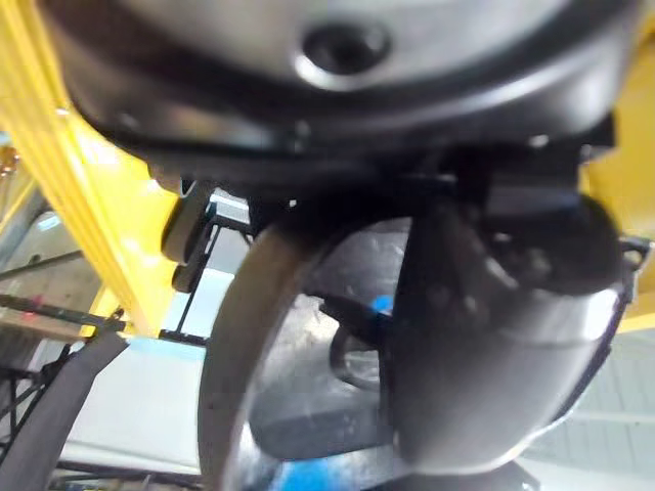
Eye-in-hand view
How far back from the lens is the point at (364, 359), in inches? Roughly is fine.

Around 4 in.

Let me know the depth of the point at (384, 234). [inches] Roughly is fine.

Around 3 in.

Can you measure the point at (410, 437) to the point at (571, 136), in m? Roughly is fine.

0.06 m or so.

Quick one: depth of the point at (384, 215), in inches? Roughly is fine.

Close to 3 in.

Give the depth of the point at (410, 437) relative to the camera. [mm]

It's about 66 mm away.

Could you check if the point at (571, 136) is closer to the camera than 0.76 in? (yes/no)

no

